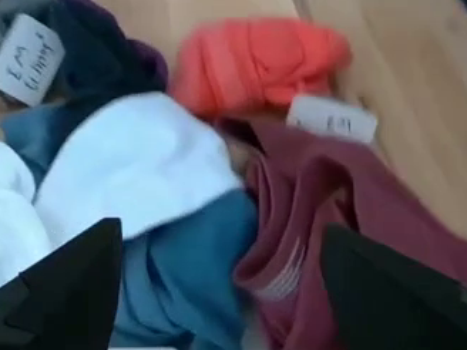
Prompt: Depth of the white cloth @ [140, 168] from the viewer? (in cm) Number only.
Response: 22.2

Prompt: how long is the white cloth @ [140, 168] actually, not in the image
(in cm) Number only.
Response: 10.5

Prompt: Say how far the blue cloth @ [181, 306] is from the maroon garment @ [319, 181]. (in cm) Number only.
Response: 8.6

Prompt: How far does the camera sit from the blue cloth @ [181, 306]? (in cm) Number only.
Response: 20.4

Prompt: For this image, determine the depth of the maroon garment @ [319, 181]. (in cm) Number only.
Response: 21.6

